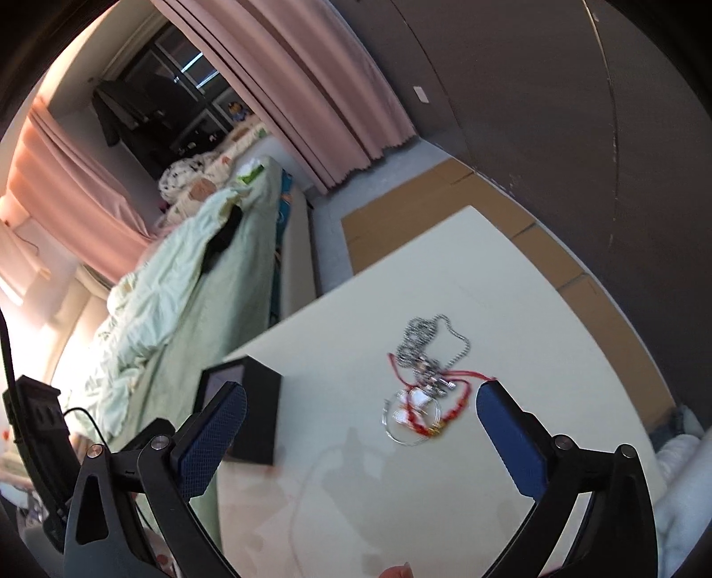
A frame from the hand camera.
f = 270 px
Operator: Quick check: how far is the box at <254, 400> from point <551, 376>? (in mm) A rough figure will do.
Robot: Approximately 286 mm.
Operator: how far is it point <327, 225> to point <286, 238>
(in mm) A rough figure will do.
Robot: Approximately 503 mm.
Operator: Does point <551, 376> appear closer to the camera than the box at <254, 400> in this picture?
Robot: Yep.
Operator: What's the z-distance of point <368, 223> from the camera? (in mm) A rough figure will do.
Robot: Approximately 1253 mm.
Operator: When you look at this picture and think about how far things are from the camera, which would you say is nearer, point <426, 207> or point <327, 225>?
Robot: Point <426, 207>.
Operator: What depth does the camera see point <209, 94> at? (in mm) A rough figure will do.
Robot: Approximately 1659 mm.
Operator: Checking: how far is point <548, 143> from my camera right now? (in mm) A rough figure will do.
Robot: Approximately 463 mm.
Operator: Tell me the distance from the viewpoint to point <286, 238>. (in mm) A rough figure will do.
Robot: Approximately 999 mm.
